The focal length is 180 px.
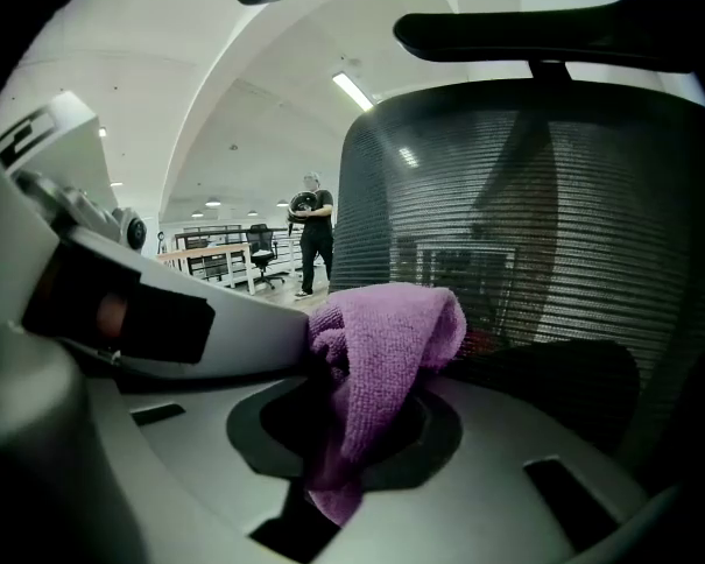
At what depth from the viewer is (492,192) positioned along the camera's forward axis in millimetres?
103

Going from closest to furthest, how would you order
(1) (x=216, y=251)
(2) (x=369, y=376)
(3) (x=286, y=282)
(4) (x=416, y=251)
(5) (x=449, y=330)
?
1. (2) (x=369, y=376)
2. (5) (x=449, y=330)
3. (4) (x=416, y=251)
4. (1) (x=216, y=251)
5. (3) (x=286, y=282)

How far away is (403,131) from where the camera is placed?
0.148 meters

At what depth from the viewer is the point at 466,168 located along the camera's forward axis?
0.115 m

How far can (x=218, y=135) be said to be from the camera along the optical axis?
2.369 metres

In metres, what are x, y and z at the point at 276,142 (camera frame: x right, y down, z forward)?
(-1.718, -3.167, 3.142)

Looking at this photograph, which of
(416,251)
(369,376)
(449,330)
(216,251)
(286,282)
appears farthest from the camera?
(286,282)

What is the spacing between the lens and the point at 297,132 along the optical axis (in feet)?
9.751

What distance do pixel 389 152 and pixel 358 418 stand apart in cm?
21.5

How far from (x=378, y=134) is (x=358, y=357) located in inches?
8.66

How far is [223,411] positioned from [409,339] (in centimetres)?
7.7

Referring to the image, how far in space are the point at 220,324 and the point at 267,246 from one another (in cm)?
353.5

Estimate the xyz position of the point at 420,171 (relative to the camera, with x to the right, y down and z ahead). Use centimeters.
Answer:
(6.2, -9.9, 13.7)

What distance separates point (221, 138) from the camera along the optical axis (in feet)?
8.103

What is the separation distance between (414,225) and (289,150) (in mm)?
4890

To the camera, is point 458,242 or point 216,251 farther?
point 216,251

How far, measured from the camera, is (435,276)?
124mm

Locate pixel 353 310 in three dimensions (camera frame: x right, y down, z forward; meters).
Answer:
(0.001, 0.013, 0.077)

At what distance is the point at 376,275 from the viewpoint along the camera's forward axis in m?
0.152

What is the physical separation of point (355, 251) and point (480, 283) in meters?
0.111

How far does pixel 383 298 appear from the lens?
8.3 centimetres

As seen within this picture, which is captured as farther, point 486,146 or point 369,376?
point 486,146
